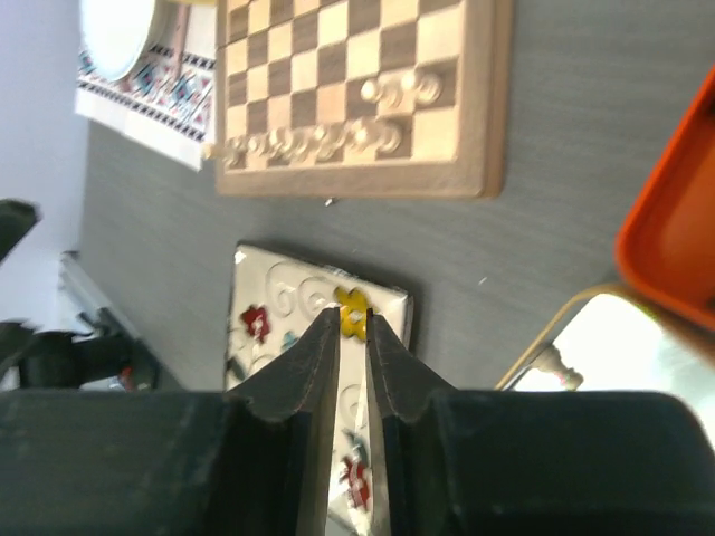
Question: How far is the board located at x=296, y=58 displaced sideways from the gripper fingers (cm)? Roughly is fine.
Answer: left: 5 centimeters

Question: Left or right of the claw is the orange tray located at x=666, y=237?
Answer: right

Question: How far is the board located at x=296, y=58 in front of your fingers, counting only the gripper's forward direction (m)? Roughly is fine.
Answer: 0.28 meters

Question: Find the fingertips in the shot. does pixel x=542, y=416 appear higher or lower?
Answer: lower

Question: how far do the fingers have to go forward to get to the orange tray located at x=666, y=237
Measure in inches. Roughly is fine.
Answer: 3 inches

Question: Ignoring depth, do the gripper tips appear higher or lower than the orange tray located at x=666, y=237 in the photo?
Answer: lower

